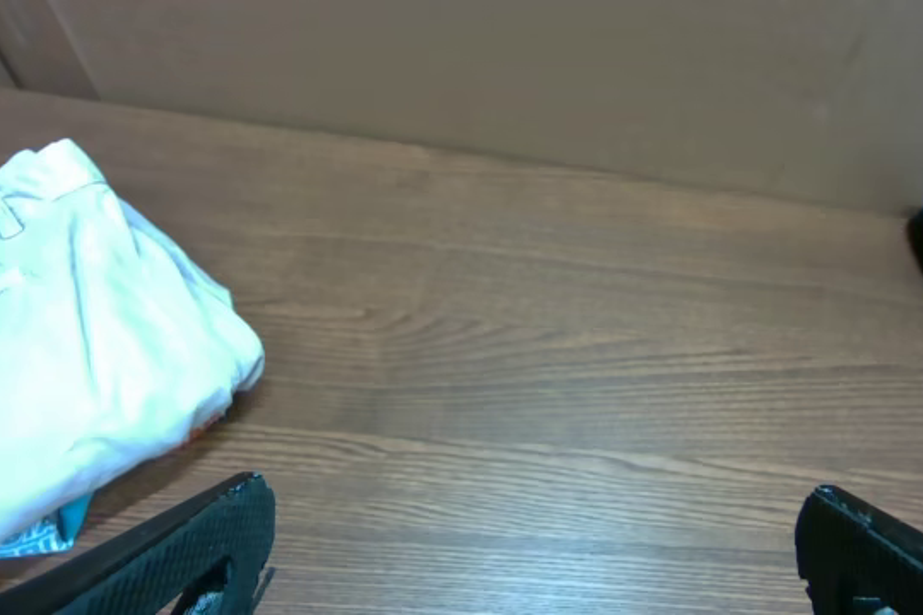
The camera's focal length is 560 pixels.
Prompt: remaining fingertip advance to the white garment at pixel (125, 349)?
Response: around 8.6 in

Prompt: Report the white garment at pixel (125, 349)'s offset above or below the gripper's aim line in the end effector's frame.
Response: down by 3.8 in

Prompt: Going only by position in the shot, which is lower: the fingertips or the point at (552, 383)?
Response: the fingertips

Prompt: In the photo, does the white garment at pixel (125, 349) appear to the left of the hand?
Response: yep

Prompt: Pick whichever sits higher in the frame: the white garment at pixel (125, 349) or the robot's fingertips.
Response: the white garment at pixel (125, 349)

